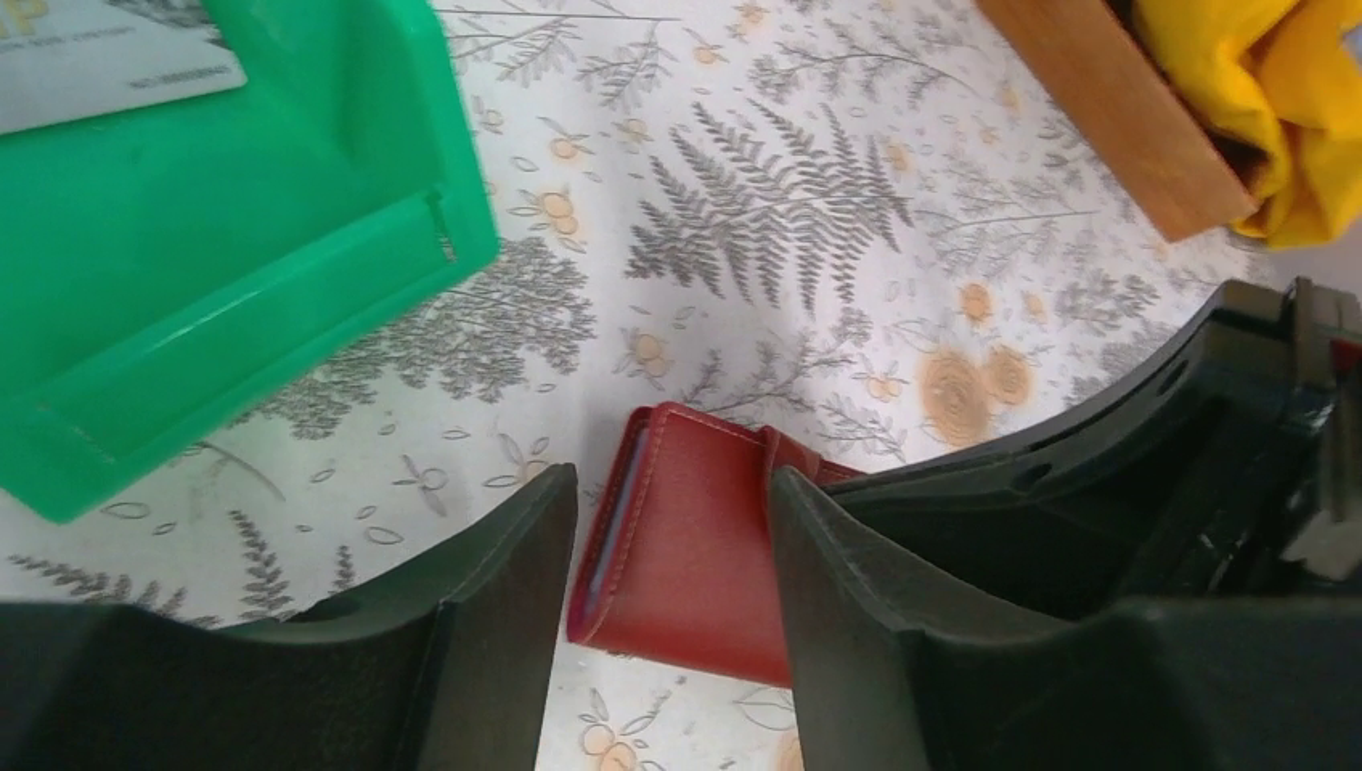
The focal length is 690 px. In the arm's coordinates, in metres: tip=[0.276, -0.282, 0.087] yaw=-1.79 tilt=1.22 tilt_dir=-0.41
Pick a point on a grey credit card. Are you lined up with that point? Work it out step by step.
Grey credit card: at (101, 57)
Going straight down, the gripper lands at: (559, 519)
Gap right in the image: about -0.138 m
Gap up in the image: about 0.117 m
Image right, in the arm's axes = (cos(yaw), sin(yaw)) = (cos(-1.79), sin(-1.79)) = (-0.217, -0.976)
Image up, in the arm's axes = (-sin(yaw), cos(yaw)) = (0.976, -0.217)
Move = gap right * image right + gap up * image up = -0.138 * (-0.217, -0.976) + 0.117 * (0.976, -0.217) = (0.144, 0.109) m
New position = tip + move = (0.276, -0.282) + (0.144, 0.109) = (0.420, -0.173) m
Distance to move = sqrt(0.144^2 + 0.109^2) = 0.181 m
Lined up (within 0.02 m)? 0.181 >= 0.02, so no
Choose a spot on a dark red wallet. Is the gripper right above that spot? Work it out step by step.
Dark red wallet: at (673, 603)
Going straight down, the gripper lands at: (559, 519)
Gap right in the image: about 0.024 m
Gap up in the image: about -0.025 m
Image right, in the arm's axes = (cos(yaw), sin(yaw)) = (cos(-1.79), sin(-1.79)) = (-0.217, -0.976)
Image up, in the arm's axes = (-sin(yaw), cos(yaw)) = (0.976, -0.217)
Move = gap right * image right + gap up * image up = 0.024 * (-0.217, -0.976) + (-0.025) * (0.976, -0.217) = (-0.030, -0.018) m
New position = tip + move = (0.276, -0.282) + (-0.030, -0.018) = (0.246, -0.300) m
Distance to move = sqrt((-0.030)^2 + (-0.018)^2) = 0.035 m
Lined up (within 0.02 m)? 0.035 >= 0.02, so no
